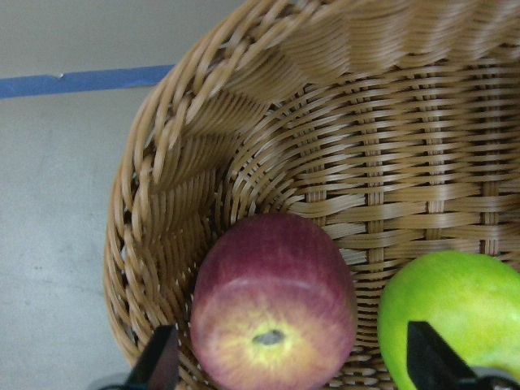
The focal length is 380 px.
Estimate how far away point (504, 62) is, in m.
0.198
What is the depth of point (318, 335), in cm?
15.7
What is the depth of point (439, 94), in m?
0.201
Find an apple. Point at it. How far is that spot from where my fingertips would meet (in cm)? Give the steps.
Where the fingertips would meet: at (289, 331), depth ≈ 16.0 cm
Apple: at (275, 309), depth ≈ 15.3 cm
Forward = object depth − fingertip depth = 15.3 − 16.0 = -0.7 cm
Right of the fingertips ≈ -0.6 cm
Down from the fingertips ≈ -1.1 cm
Straight-line distance = √(forward² + right² + down²) = √((-0.7)² + (-0.6)² + (-1.1)²) = 1.4 cm
